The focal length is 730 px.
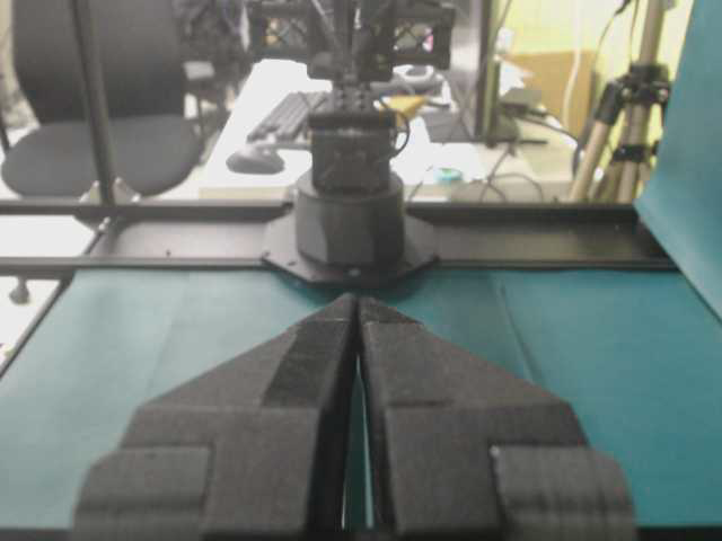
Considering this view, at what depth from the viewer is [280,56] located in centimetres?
65.1

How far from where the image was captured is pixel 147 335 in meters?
0.656

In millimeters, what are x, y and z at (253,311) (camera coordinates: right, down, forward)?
(-98, 29, 694)

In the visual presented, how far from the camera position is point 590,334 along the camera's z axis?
67.4 cm

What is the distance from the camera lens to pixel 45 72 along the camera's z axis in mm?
1895

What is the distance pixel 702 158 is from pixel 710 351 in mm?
201

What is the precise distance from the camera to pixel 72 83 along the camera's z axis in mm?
1927

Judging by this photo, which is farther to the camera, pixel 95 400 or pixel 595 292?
pixel 595 292

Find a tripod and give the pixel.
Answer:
[619, 124]

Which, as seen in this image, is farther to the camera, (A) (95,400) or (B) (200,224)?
(B) (200,224)

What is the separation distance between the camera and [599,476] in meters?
0.071

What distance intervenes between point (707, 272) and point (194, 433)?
737 millimetres

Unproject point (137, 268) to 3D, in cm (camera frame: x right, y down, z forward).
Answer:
(-22.7, -1.3, 75.9)

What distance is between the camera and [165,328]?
666 mm

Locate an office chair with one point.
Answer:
(144, 149)

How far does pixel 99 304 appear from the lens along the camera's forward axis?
69.7 centimetres

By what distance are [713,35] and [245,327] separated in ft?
1.676

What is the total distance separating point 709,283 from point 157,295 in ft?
1.763
